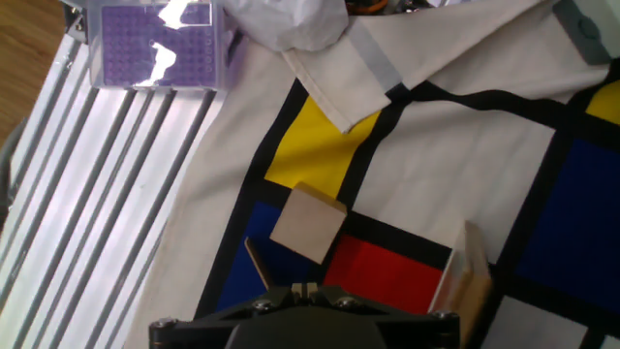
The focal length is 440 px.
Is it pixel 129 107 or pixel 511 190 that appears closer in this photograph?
pixel 511 190

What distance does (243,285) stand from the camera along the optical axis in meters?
0.503

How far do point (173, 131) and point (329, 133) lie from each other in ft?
0.585

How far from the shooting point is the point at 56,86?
1.647ft

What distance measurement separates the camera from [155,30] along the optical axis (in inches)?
17.02

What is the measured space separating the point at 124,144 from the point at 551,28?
18.74 inches

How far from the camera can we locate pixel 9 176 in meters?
0.516

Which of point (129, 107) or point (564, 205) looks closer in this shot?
point (564, 205)

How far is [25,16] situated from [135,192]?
1201 mm

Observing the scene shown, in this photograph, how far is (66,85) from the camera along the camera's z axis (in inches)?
19.74

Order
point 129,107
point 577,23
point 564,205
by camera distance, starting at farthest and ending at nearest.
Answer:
point 129,107
point 564,205
point 577,23

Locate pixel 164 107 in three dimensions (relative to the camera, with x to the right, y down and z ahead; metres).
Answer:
(-0.168, -0.071, 0.495)

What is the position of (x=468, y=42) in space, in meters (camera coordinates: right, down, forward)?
(0.151, -0.125, 0.427)

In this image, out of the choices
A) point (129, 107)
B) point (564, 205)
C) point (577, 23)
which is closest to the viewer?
point (577, 23)

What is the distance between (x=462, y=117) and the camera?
0.457m

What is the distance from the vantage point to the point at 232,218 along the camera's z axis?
49.5cm

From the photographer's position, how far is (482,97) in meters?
0.446

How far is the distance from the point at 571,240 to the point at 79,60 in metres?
0.574

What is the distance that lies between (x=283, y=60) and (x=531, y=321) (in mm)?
390

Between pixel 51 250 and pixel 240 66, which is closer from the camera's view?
pixel 240 66

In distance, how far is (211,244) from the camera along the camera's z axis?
0.501 metres

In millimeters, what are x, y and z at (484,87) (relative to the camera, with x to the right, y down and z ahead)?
(179, -86, 456)

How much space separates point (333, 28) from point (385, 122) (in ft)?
0.349
